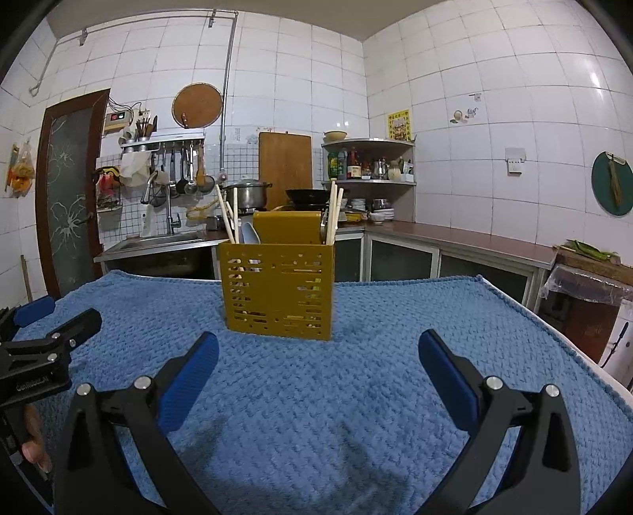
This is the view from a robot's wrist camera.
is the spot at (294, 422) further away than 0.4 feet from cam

Yes

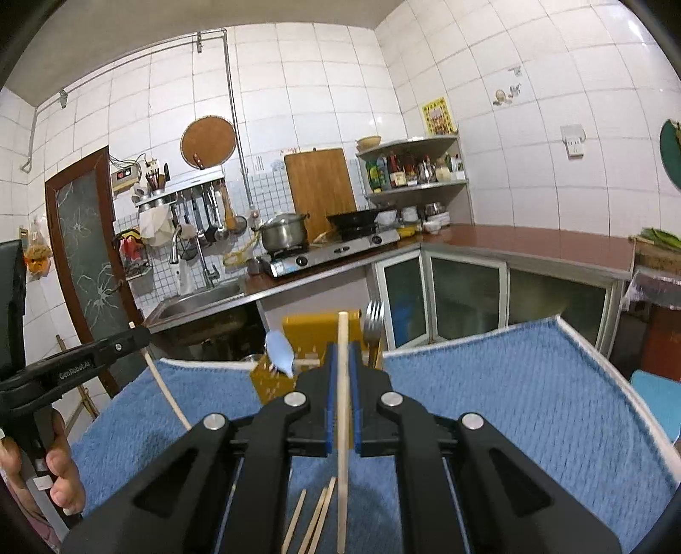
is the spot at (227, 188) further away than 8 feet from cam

No

